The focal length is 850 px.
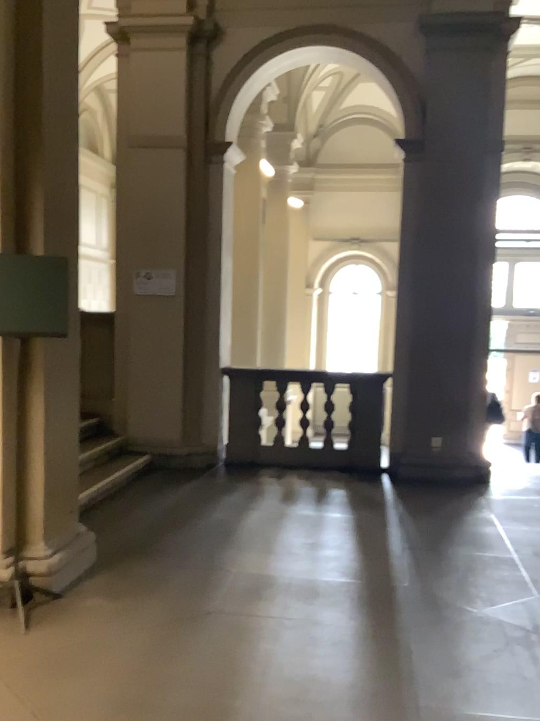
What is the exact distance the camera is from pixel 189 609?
436 cm

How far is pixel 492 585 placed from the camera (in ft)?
16.0

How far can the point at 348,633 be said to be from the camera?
410 cm

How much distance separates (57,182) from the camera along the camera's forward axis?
4778 mm

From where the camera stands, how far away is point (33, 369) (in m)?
4.34

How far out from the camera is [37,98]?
4572 millimetres

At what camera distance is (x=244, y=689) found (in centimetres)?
345

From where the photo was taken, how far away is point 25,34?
4441 millimetres

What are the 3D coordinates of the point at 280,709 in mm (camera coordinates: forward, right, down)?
(3283, 43, 1365)

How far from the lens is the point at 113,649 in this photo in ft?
12.5

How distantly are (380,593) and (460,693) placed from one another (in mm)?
1240

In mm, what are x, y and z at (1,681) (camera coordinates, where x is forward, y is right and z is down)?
(3431, -1105, 1319)

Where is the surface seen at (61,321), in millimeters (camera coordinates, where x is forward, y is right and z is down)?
(4533, -1108, -203)
